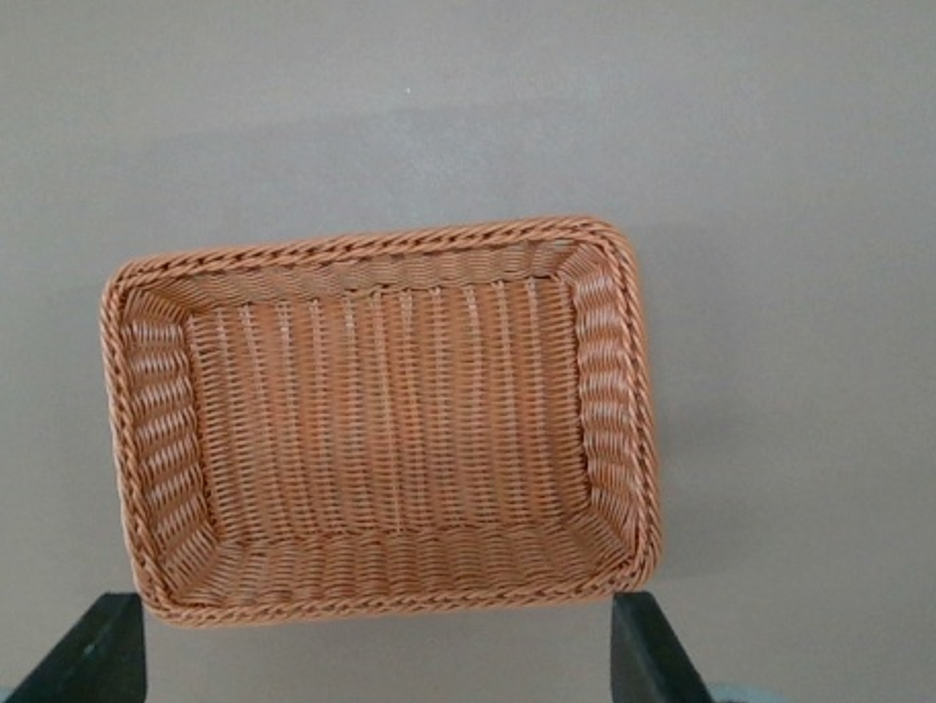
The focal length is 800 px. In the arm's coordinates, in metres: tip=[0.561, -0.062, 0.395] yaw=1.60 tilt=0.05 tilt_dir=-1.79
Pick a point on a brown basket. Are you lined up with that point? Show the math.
Brown basket: at (158, 486)
Going straight down, the gripper lands at: (445, 359)
Gap right in the picture ≈ -0.188 m
Gap up in the picture ≈ -0.076 m
Picture right, in the arm's axes = (cos(yaw), sin(yaw)) = (cos(1.60), sin(1.60)) = (-0.029, 1.000)
Picture up, in the arm's axes = (-sin(yaw), cos(yaw)) = (-1.000, -0.029)
Move = gap right · picture right + gap up · picture up = -0.188 · (-0.029, 1.000) + (-0.076) · (-1.000, -0.029) = (0.081, -0.186) m
New position = tip + move = (0.561, -0.062) + (0.081, -0.186) = (0.642, -0.248) m
Distance to move = √(0.081² + (-0.186)²) = 0.203 m
Lined up (within 0.02 m)? 0.203 ≥ 0.02, so no
